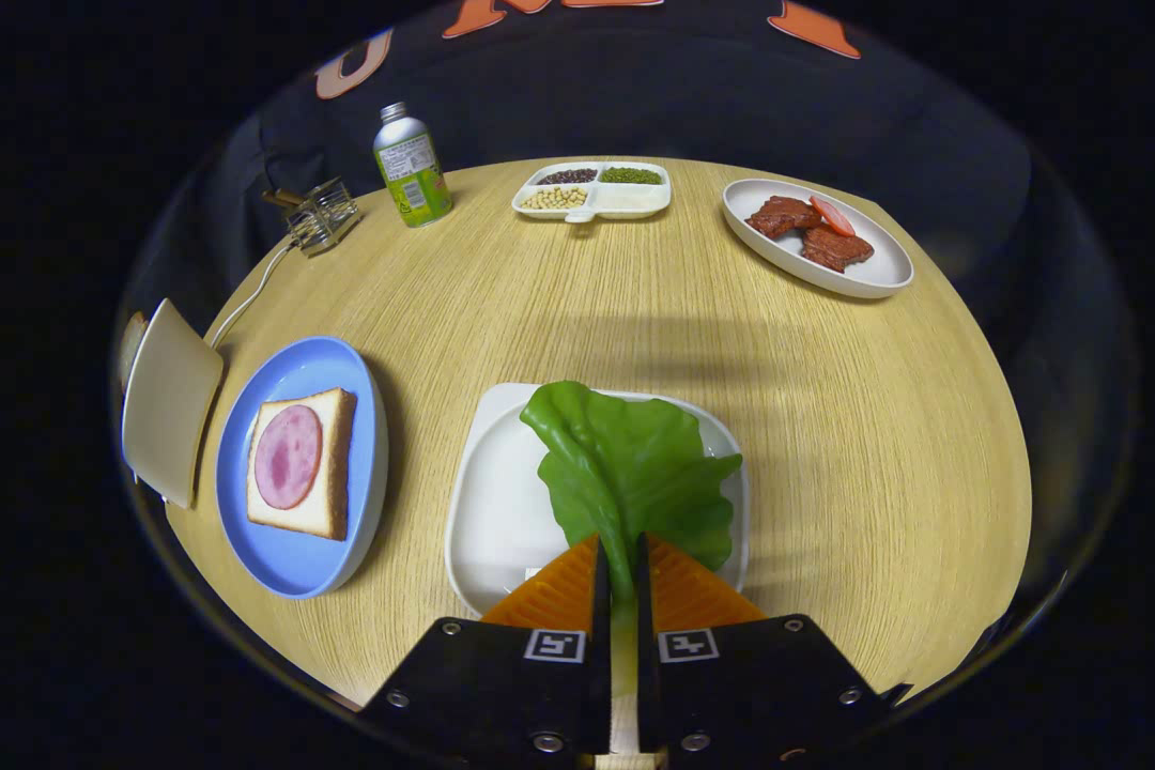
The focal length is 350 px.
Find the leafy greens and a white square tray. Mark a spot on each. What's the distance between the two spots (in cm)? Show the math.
Leafy greens: pixel (631, 471), depth ≈ 14.9 cm
White square tray: pixel (492, 502), depth ≈ 16.2 cm
Difference across the image ≈ 7.4 cm
Depth difference = 16.2 − 14.9 = 1.3 cm
Straight-line distance = √(difference across the image² + depth difference²) = √(7.4² + 1.3²) = 7.5 cm
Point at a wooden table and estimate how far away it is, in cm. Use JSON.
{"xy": [679, 310], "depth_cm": 23.1}
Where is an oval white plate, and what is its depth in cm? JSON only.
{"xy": [872, 273], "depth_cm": 24.8}
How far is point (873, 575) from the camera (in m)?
0.134
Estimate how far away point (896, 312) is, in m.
0.237
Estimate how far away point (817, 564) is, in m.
0.143
